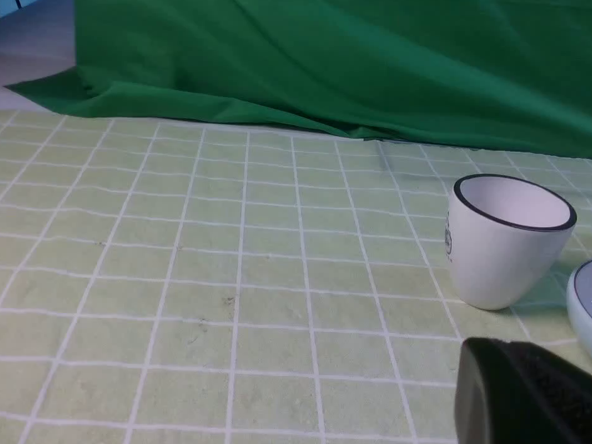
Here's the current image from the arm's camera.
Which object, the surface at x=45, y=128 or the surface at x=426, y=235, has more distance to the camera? surface at x=45, y=128
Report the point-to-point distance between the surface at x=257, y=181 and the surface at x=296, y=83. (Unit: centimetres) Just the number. 16.5
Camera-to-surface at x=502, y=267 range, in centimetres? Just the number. 35.5
